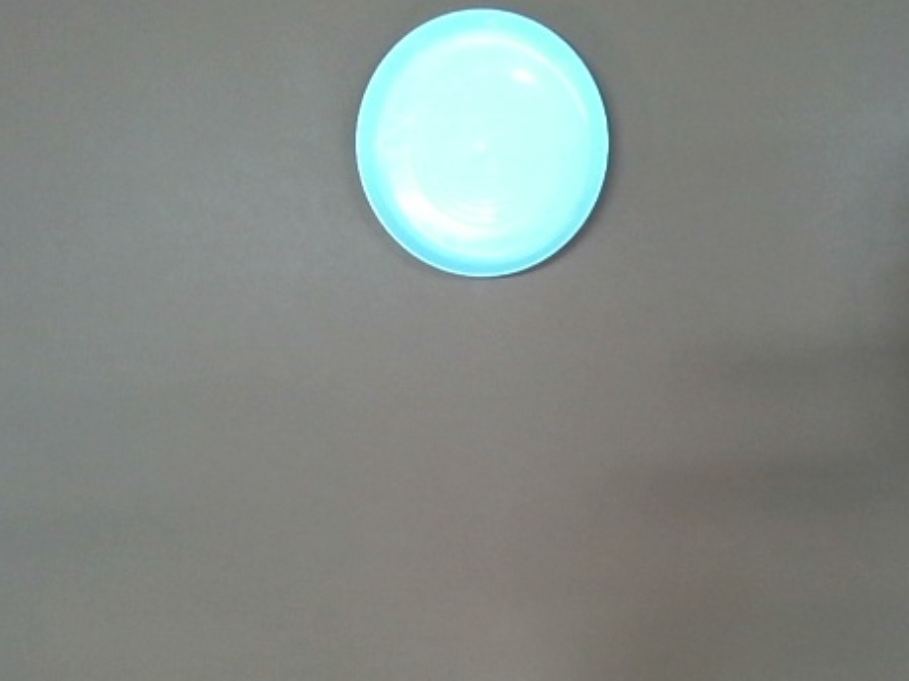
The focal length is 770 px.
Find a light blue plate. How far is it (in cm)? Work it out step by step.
Position in the image: (481, 131)
Edges: (482, 10), (482, 275)
Size in pixels = 275 - 10 = 265 px
Actual size ~ 18.4 cm
Depth = focal length * actual size / size in pixels = 770 * 18.4 / 265 = 53.5 cm
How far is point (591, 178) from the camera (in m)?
0.562
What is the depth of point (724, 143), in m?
0.565
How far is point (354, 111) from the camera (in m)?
0.573
